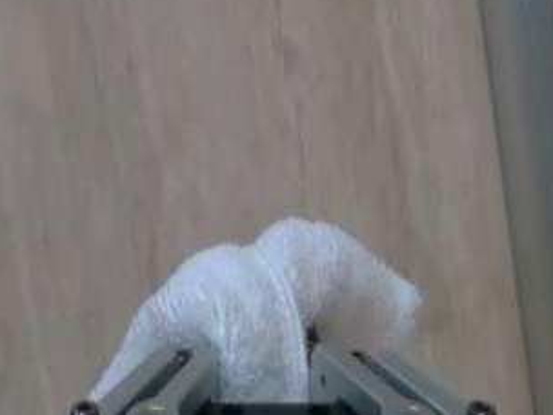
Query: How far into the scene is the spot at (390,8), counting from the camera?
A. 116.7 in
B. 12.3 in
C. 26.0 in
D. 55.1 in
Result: B
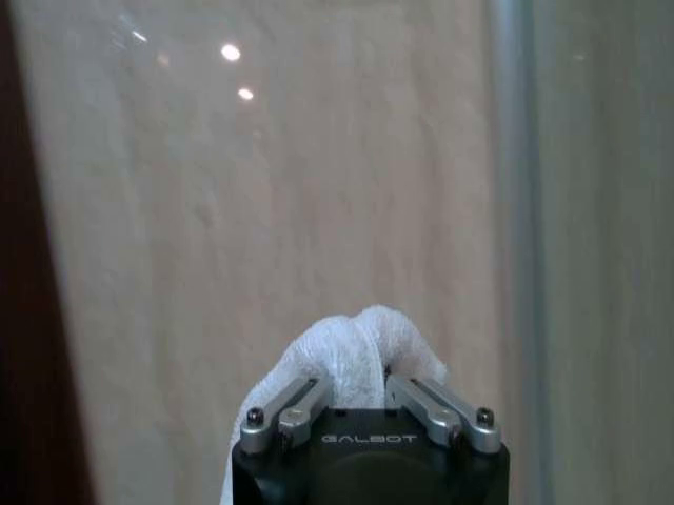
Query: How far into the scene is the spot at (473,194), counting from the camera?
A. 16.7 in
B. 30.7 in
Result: A
